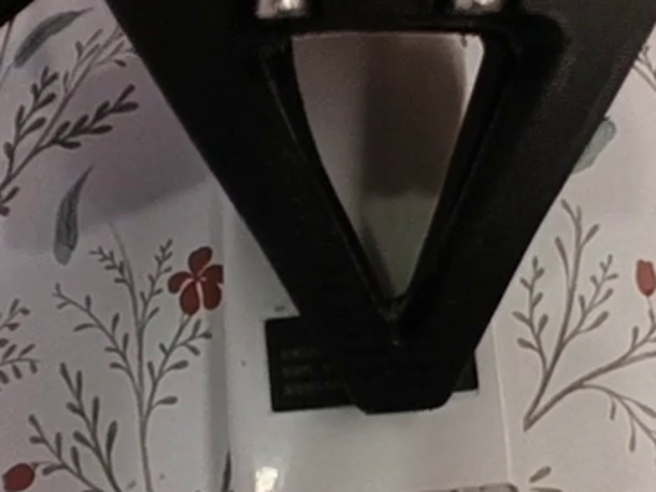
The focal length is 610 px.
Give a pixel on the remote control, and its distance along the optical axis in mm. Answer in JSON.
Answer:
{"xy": [382, 444], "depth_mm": 101}

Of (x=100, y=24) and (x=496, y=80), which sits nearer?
(x=496, y=80)

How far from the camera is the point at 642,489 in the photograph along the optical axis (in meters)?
0.109

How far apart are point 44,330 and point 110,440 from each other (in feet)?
0.103

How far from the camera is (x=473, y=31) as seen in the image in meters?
0.068

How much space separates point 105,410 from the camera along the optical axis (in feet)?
0.414

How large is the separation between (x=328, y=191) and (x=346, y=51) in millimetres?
58

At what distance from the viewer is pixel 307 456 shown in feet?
0.334

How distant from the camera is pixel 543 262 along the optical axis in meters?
0.128

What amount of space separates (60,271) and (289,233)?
83 mm

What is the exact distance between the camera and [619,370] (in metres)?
0.119

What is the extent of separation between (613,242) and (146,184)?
110 millimetres

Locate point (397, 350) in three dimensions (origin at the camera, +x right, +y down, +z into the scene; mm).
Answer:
(10, 15, 90)

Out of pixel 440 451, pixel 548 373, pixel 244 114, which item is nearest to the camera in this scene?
pixel 244 114

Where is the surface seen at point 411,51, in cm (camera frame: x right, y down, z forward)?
(1.7, -4.2, 12.6)

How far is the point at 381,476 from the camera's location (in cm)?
9.9

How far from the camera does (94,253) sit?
13.9 cm

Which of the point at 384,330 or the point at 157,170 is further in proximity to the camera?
the point at 157,170
